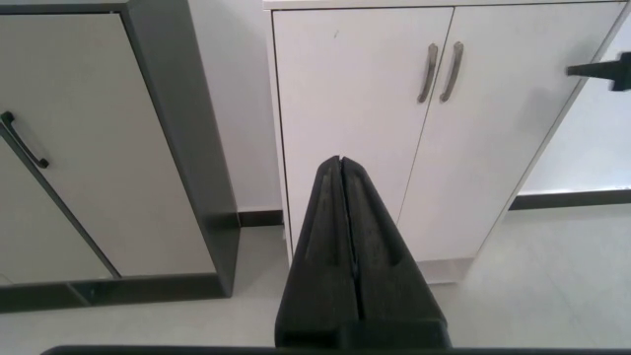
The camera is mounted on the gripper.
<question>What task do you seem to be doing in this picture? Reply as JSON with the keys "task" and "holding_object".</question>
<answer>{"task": "unclear, possibly approaching the cabinets", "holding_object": false}</answer>
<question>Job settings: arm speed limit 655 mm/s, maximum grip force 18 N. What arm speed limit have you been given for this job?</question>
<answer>655 mm/s</answer>
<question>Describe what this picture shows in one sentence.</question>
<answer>A black gripper points toward a white two-door cabinet with metal handles, with a grey-framed cabinet with a black handle to its left, on a pale floor.</answer>
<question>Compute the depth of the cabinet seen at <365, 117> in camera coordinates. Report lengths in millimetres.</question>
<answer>518mm.</answer>
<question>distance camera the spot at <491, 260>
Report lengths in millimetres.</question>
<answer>It's about 961mm away.</answer>
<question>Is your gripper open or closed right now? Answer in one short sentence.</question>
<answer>The gripper is closed.</answer>
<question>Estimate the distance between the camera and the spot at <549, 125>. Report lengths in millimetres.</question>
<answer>Around 558mm.</answer>
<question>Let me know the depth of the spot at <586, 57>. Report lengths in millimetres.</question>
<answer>I'd estimate 477mm.</answer>
